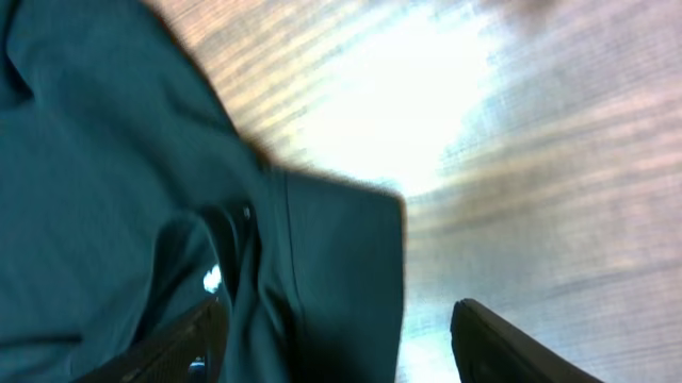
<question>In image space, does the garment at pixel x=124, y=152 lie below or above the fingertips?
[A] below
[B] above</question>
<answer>[B]</answer>
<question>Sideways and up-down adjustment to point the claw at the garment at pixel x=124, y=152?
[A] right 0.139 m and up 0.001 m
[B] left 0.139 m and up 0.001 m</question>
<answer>[B]</answer>
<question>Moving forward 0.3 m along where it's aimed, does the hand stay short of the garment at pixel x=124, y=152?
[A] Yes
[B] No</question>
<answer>[B]</answer>
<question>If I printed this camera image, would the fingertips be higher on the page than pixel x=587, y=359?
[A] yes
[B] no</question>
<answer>[A]</answer>
